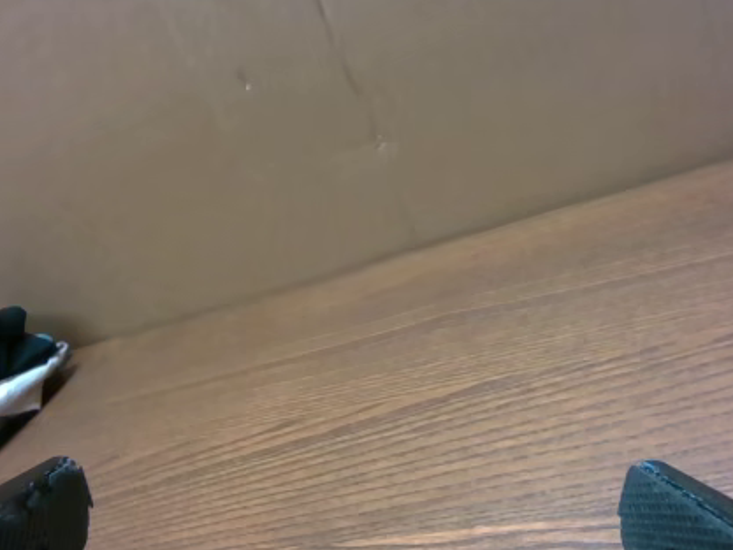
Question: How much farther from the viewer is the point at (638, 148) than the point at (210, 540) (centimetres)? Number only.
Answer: 19.3

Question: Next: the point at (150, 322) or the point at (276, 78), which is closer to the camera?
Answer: point at (276, 78)

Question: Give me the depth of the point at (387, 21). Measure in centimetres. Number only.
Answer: 52.3

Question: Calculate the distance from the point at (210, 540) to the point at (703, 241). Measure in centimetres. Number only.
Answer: 42.6

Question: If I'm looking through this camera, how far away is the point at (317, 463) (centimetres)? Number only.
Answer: 39.6

